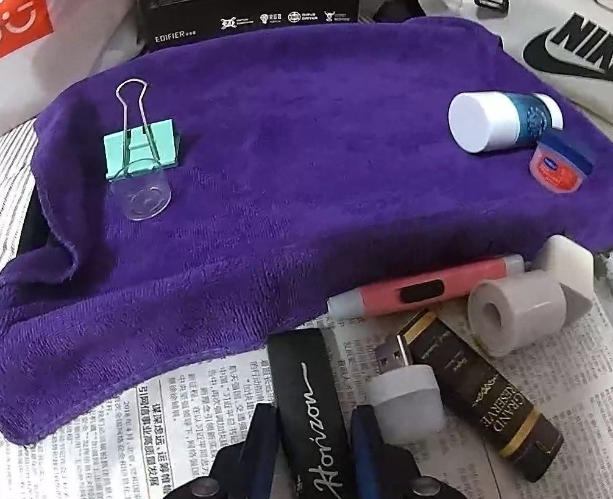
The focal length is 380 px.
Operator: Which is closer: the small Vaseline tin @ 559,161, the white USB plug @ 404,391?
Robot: white USB plug
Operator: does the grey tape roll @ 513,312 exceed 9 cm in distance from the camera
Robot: Yes.
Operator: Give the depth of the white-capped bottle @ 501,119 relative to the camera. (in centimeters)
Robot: 18.1
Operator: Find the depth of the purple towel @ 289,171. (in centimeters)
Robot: 18.9
